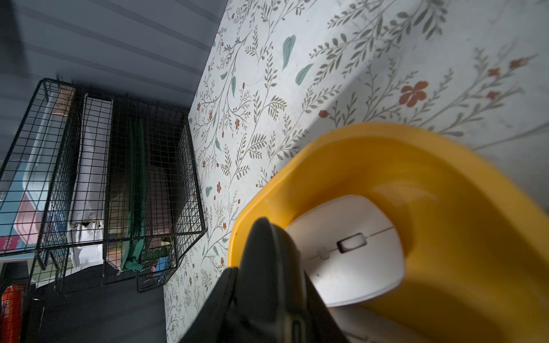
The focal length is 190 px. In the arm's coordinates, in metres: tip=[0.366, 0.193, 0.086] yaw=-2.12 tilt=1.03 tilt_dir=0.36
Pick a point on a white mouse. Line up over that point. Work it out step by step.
White mouse: pixel (344, 235)
Spot straight below the gripper: (326, 256)
Offset right in the image ~ 0.010 m
Offset up in the image ~ 0.013 m
Image right, in the arm's axes = (cos(yaw), sin(yaw)) = (cos(-2.12), sin(-2.12)) = (-0.522, -0.853)
Image up, in the arm's axes = (-sin(yaw), cos(yaw)) = (0.853, -0.522)
Move = offset right * image right + offset up * image up = 0.010 * (-0.522, -0.853) + 0.013 * (0.853, -0.522) = (0.006, -0.015) m
New position = tip + move = (0.366, 0.193) + (0.006, -0.015) = (0.372, 0.178) m
Length of the move = sqrt(0.006**2 + (-0.015)**2) = 0.016 m
Lined up before the move (within 0.02 m)? 0.016 < 0.02, so yes
